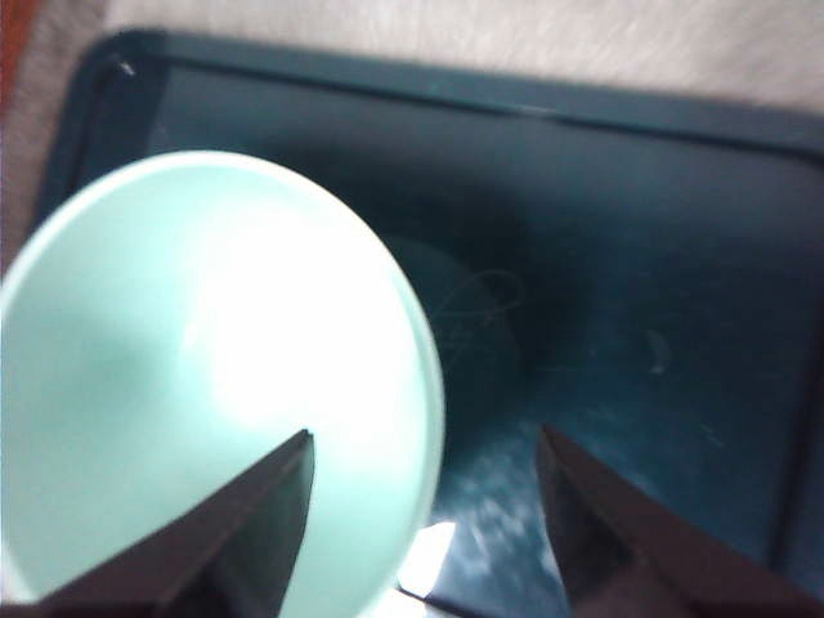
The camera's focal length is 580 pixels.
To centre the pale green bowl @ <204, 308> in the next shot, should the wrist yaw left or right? left
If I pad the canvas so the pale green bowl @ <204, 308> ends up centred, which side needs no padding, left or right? right
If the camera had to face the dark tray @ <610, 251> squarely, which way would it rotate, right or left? right
